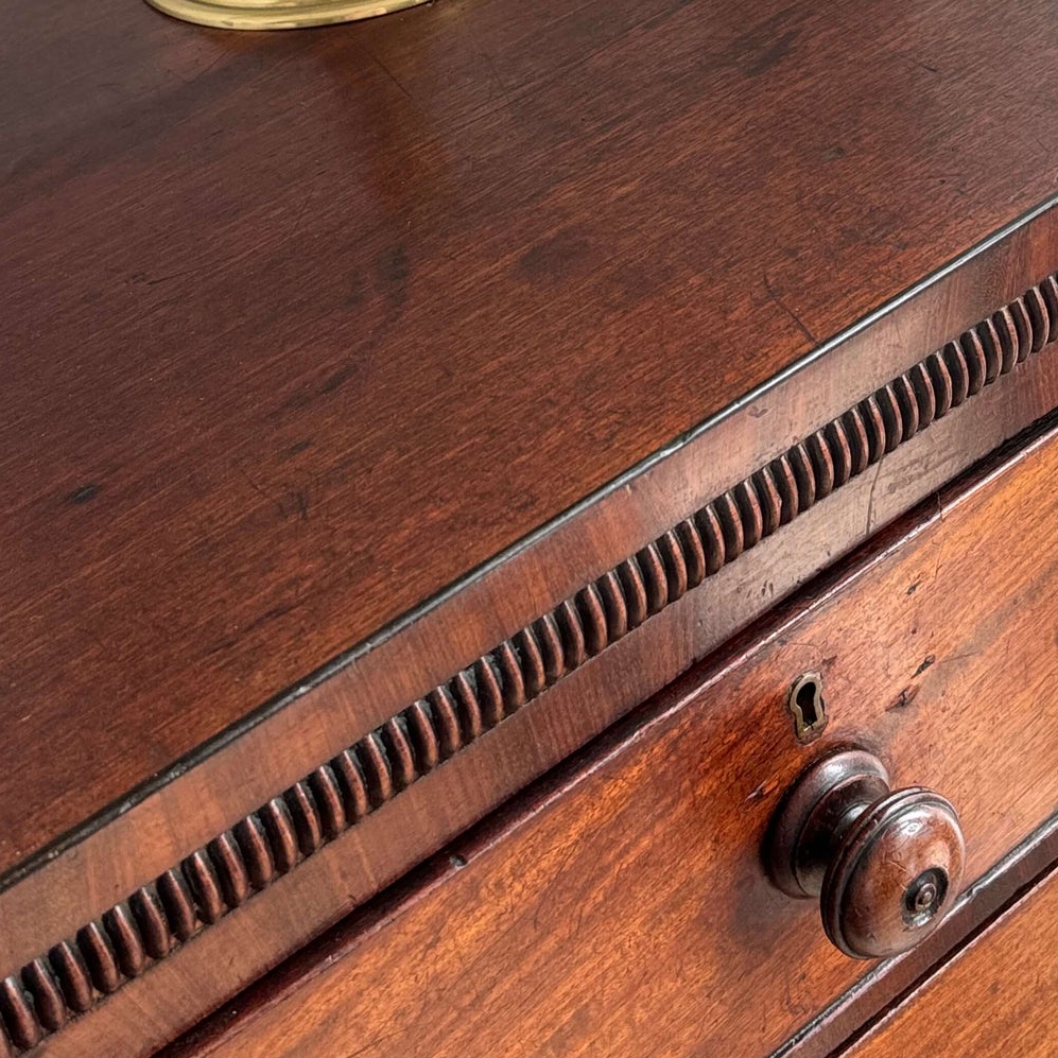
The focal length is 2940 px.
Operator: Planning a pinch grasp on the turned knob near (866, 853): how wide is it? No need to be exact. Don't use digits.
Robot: Five centimetres.
